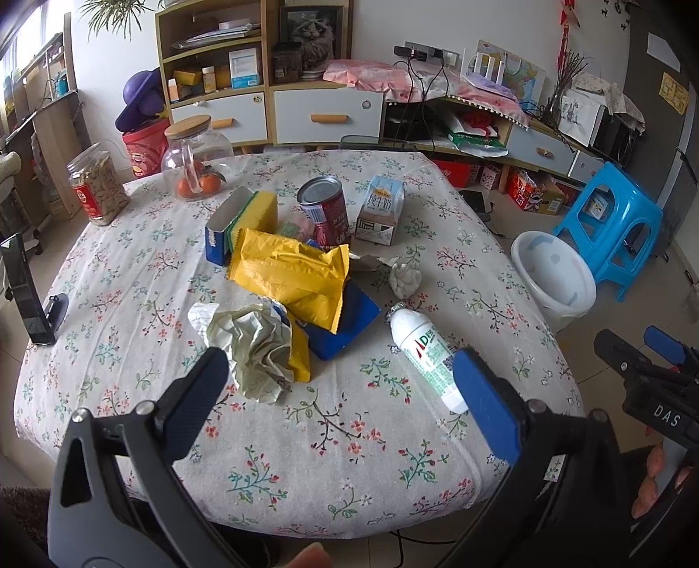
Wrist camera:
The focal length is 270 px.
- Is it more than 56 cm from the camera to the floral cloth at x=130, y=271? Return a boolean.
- False
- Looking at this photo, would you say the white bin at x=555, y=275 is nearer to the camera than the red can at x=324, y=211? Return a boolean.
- False
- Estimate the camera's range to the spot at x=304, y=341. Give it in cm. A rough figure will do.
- 23 cm.
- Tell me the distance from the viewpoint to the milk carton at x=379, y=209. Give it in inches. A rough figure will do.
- 13 in.
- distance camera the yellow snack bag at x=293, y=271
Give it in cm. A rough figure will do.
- 23 cm.
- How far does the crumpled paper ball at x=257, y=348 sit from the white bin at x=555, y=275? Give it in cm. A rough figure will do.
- 55 cm.
